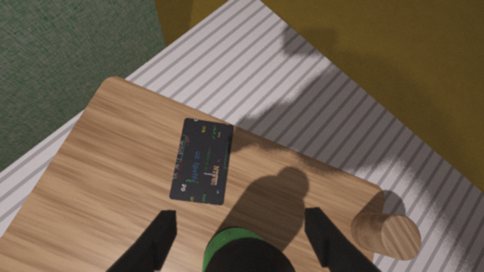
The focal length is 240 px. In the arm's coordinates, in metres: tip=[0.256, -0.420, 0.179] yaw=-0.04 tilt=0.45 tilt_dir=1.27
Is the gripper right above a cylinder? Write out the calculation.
Cylinder: at (387, 235)
Going straight down, the gripper lands at: (224, 212)
Error right in the picture ≈ 0.136 m
Error up in the picture ≈ -0.021 m
Picture right, in the arm's axes = (cos(yaw), sin(yaw)) = (cos(-0.04), sin(-0.04)) = (0.999, -0.040)
Picture up, in the arm's axes = (-sin(yaw), cos(yaw)) = (0.040, 0.999)
Move = error right × picture right + error up × picture up = 0.136 × (0.999, -0.040) + (-0.021) × (0.040, 0.999) = (0.135, -0.026) m
Goal = tip + move = (0.256, -0.420) + (0.135, -0.026) = (0.391, -0.446) m
Distance to move = √(0.135² + (-0.026)²) = 0.137 m
Lined up (within 0.02 m)? 0.137 ≥ 0.02, so no
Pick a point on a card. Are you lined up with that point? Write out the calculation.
Card: at (202, 162)
Going straight down, the gripper lands at: (224, 212)
Error right in the picture ≈ -0.023 m
Error up in the picture ≈ 0.050 m
Picture right, in the arm's axes = (cos(yaw), sin(yaw)) = (cos(-0.04), sin(-0.04)) = (0.999, -0.040)
Picture up, in the arm's axes = (-sin(yaw), cos(yaw)) = (0.040, 0.999)
Move = error right × picture right + error up × picture up = -0.023 × (0.999, -0.040) + 0.050 × (0.040, 0.999) = (-0.021, 0.051) m
Goal = tip + move = (0.256, -0.420) + (-0.021, 0.051) = (0.235, -0.369) m
Distance to move = √((-0.021)² + 0.051²) = 0.055 m
Lined up (within 0.02 m)? 0.055 ≥ 0.02, so no
